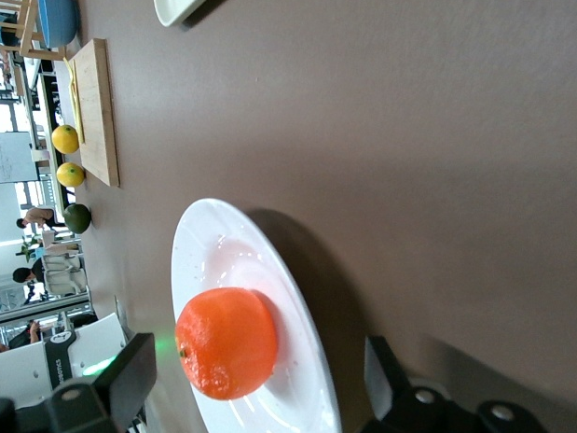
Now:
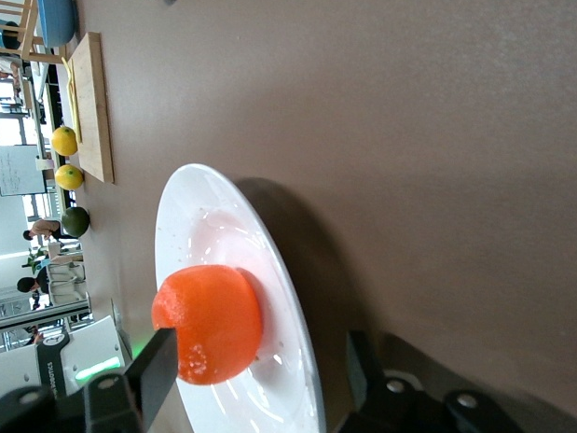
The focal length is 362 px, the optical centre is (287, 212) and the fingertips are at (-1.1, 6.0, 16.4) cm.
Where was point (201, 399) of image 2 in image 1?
[220, 412]
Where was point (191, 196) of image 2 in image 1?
[208, 225]
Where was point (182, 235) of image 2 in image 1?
[198, 255]
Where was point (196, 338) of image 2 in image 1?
[220, 360]
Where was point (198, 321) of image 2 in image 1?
[222, 345]
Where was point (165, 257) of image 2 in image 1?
[181, 274]
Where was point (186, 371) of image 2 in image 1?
[210, 389]
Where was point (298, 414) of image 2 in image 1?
[314, 428]
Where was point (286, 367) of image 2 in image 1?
[301, 383]
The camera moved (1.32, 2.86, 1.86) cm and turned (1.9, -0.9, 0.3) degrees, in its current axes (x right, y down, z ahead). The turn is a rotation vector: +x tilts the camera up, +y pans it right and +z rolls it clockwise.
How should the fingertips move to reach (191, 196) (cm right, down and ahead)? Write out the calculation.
In image 1: (208, 225)
Lens distortion: small
Corrected for the turn = (208, 225) rotated by (-1.9, 0.9, -0.3) degrees = (214, 237)
Disparity in y = 237 - 196 = 41 px
Pixels from centre = 237 - 212 = 25 px
Depth = (focal length × move down - pixels from centre × move ahead) / disparity = (362 × 2.86 - 25 × 1.86) / 41 = (1035.32 - 46.5) / 41 = 988.82 / 41 = 24.1 cm
Right of the camera = (x - centre x) × depth / focal length = (191 - 287) × 24.1 / 362 = -6.4 cm
Down from the camera = (y - centre y) × depth / focal length = (196 - 212) × 24.1 / 362 = -1.1 cm
From the fingertips = (right, down, depth) - fingertips = (-6.4, -1.1, 24.1) - (-1.1, 6.0, 16.4) = (-5.3, -7.1, 7.7) cm
Between the fingers? no
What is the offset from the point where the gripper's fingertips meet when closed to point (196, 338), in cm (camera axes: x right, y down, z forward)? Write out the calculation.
In image 1: (220, 360)
Lens distortion: small
Corrected for the turn = (220, 360) rotated by (-1.9, 0.9, -0.3) degrees = (226, 374)
Disparity in y = 374 - 338 = 36 px
Pixels from centre = 374 - 212 = 162 px
Depth = (focal length × move down - pixels from centre × move ahead) / disparity = (362 × 2.86 - 162 × 1.86) / 36 = (1035.32 - 301.32) / 36 = 734 / 36 = 20.4 cm
Right of the camera = (x - centre x) × depth / focal length = (196 - 287) × 20.4 / 362 = -5.1 cm
Down from the camera = (y - centre y) × depth / focal length = (338 - 212) × 20.4 / 362 = 7.1 cm
From the fingertips = (right, down, depth) - fingertips = (-5.1, 7.1, 20.4) - (-1.1, 6.0, 16.4) = (-4.0, 1.1, 4.0) cm
Between the fingers? no
